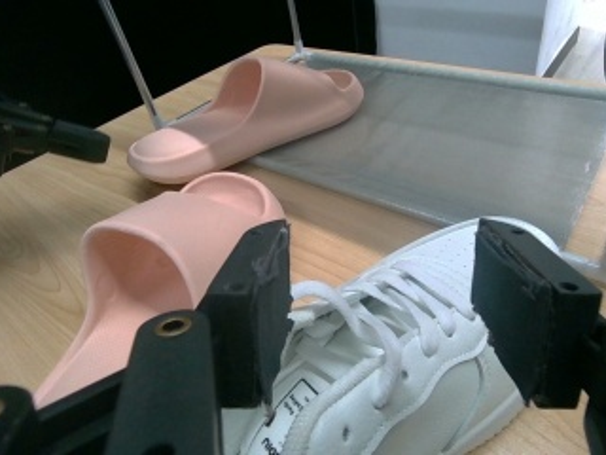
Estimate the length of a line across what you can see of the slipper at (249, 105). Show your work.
True span ≈ 23.9 cm
Endpoints: (129, 153), (342, 70)
Span in pixels = sqrt((342 - 129)^2 + (153 - 70)^2) = 229 px
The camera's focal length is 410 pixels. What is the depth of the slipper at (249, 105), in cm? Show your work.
Depth = focal length * true span / span in pixels = 410 * 23.9 / 229 = 42.8 cm
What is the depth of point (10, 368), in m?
0.268
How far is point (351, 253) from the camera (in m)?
0.307
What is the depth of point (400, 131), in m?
0.425
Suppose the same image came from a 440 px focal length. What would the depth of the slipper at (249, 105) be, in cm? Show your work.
Depth = focal length * true span / span in pixels = 440 * 23.9 / 229 = 45.9 cm
